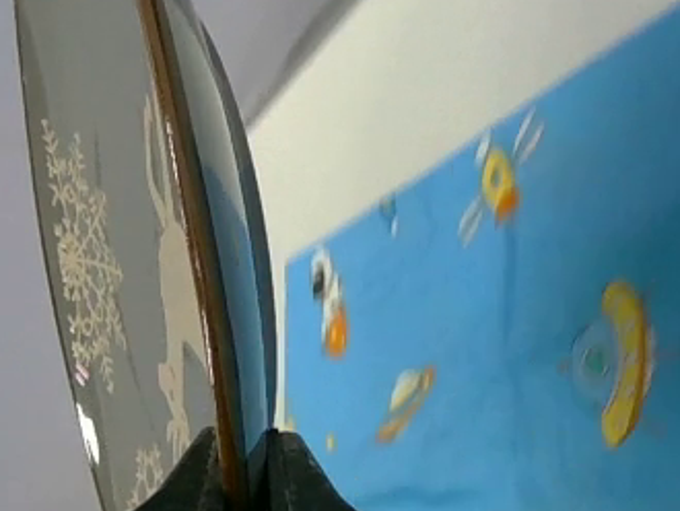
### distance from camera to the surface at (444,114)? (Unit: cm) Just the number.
42.7

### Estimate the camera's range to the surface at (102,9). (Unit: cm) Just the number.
19.8

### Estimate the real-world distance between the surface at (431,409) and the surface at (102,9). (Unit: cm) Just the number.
26.5

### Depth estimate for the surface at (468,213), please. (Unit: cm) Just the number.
39.4

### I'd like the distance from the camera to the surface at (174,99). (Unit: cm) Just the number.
11.3

